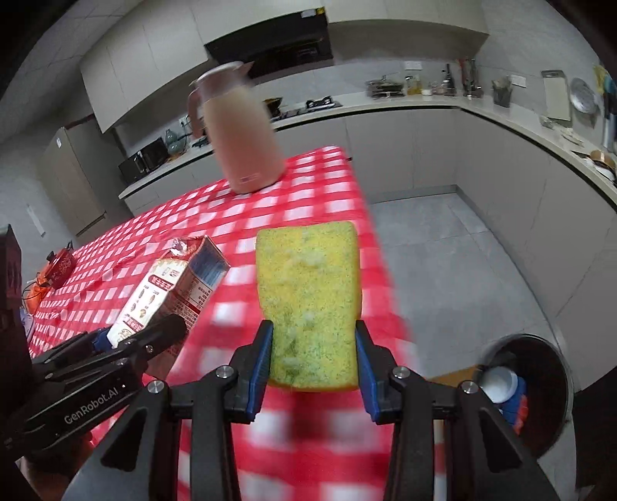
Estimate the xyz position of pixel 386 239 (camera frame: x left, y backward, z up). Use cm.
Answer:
(-50.1, -151.3, 17.2)

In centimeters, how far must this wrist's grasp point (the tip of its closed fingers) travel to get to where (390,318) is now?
8.8

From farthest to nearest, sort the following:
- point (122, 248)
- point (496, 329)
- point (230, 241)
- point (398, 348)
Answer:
1. point (496, 329)
2. point (122, 248)
3. point (230, 241)
4. point (398, 348)

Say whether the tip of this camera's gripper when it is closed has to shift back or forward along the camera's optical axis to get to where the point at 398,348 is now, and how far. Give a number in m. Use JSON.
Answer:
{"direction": "forward", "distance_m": 0.037}

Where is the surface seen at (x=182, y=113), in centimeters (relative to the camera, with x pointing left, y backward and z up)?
(119.4, -163.9, 141.7)

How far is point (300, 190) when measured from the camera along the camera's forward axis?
390mm

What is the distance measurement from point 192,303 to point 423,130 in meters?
1.790

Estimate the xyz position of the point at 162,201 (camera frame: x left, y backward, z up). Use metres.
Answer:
(1.295, -1.732, 0.559)

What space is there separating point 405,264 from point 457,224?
0.575 metres

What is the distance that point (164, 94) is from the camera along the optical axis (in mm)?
1457

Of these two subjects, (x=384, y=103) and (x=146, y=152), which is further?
(x=146, y=152)

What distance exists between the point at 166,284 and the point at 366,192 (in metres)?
1.791

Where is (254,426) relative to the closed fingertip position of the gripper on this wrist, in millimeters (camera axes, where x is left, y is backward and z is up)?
(44, -16, -85)

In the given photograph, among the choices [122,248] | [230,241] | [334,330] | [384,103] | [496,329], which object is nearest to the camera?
[334,330]

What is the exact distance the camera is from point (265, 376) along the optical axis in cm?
8.9

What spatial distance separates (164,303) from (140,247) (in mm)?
408

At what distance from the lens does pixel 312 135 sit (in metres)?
1.426

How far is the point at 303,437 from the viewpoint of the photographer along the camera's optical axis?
13.3 centimetres

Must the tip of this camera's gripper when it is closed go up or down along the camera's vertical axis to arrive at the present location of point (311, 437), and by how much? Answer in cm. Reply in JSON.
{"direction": "down", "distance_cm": 8.3}

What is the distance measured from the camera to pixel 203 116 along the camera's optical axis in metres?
0.347

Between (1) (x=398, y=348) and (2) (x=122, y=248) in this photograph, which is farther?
(2) (x=122, y=248)

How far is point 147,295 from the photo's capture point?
143 mm

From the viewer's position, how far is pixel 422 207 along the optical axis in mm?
1659

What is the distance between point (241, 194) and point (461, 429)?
0.476 meters

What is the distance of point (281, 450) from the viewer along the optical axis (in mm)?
129

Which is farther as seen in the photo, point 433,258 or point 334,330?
point 433,258

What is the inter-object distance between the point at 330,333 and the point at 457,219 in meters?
1.786
